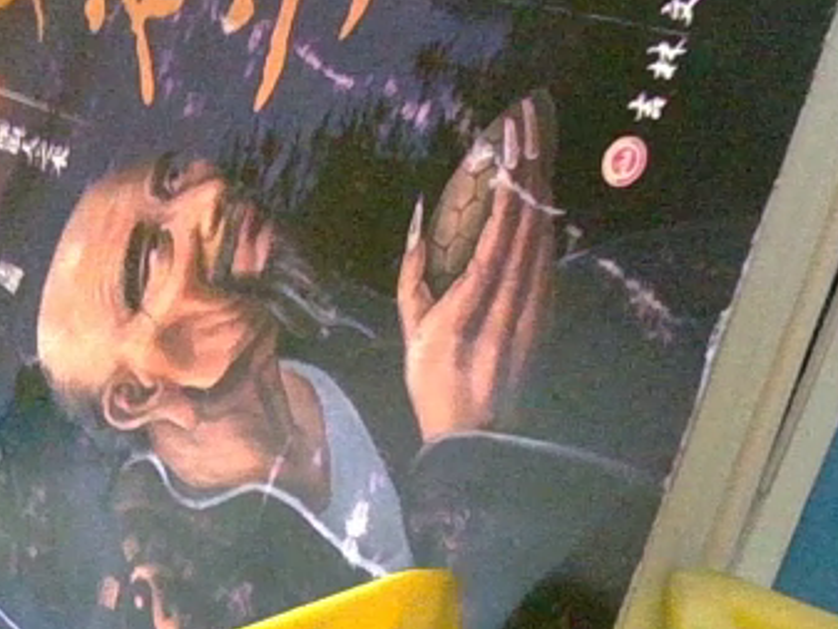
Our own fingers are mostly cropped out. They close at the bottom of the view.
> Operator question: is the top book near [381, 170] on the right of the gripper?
no
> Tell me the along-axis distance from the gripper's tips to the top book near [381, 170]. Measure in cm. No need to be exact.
Around 4 centimetres forward.
